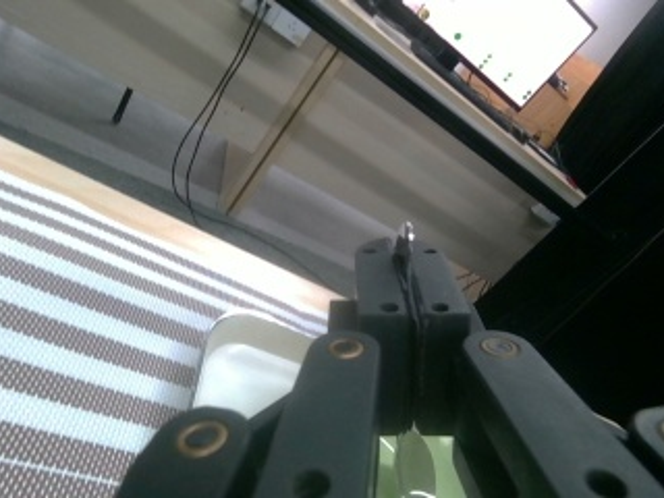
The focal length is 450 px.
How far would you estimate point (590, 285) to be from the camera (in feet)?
4.152

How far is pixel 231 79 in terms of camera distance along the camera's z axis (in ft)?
3.883

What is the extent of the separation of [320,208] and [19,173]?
66.36 inches

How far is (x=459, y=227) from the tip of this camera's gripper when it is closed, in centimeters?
168.4

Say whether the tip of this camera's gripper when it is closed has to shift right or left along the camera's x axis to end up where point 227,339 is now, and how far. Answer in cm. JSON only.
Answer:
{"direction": "left", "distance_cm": 6.8}

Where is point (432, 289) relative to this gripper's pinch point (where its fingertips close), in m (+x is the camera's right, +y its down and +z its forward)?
(0.003, 0.001, -0.029)

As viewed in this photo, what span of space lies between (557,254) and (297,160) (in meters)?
0.820

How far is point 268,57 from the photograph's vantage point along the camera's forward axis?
116.7cm

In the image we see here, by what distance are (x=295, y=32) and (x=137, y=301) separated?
1.058 meters

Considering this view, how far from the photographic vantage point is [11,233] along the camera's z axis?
208 mm

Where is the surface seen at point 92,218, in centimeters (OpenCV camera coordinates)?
(-13.7, -1.7, 26.2)

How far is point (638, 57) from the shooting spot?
1.575 metres

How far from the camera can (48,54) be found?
60.27 inches

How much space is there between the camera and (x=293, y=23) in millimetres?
1100

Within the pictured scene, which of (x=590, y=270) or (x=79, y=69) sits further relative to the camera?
(x=79, y=69)

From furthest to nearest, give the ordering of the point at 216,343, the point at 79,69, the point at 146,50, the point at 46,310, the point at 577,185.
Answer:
the point at 577,185, the point at 79,69, the point at 146,50, the point at 216,343, the point at 46,310

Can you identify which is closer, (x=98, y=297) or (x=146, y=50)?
(x=98, y=297)

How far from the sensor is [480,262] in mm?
1886

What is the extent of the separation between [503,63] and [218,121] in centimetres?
106.2

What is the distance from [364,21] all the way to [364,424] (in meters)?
1.174

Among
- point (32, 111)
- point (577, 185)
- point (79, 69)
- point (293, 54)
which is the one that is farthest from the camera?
point (577, 185)

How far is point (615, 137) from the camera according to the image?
1.564 metres

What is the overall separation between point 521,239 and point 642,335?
64.6cm

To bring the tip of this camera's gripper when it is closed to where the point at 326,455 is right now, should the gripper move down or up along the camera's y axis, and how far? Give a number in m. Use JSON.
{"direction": "down", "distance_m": 0.016}

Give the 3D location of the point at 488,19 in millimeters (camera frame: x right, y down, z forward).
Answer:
(544, -796, 1526)

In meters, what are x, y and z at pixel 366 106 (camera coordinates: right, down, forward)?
(0.102, -0.421, 1.325)

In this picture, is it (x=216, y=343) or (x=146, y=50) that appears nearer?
(x=216, y=343)
